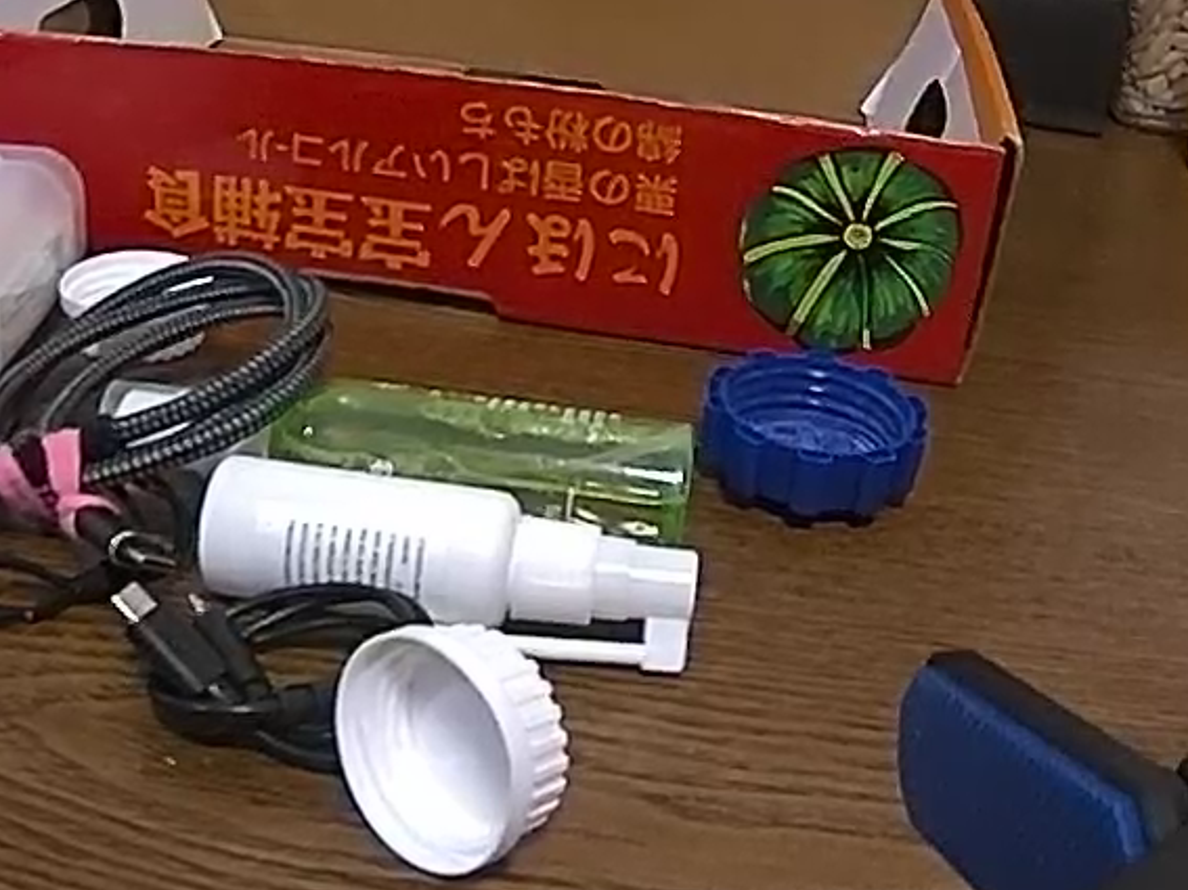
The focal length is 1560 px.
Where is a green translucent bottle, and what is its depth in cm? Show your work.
Location: (598, 468)
Endpoints: (294, 408), (689, 487)
Apparent size = sqrt((689 - 294)^2 + (487 - 408)^2) = 403 px
Real size ≈ 8.7 cm
Depth = focal length * real size / apparent size = 1560 * 8.7 / 403 = 33.7 cm
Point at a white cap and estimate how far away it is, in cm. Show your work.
Location: (447, 715)
Endpoints: (408, 627), (495, 861)
Apparent size = sqrt((495 - 408)^2 + (861 - 627)^2) = 250 px
Real size ≈ 4.2 cm
Depth = focal length * real size / apparent size = 1560 * 4.2 / 250 = 26.2 cm
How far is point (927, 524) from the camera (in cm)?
35.8
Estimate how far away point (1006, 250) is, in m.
0.52
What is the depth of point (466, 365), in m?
0.42
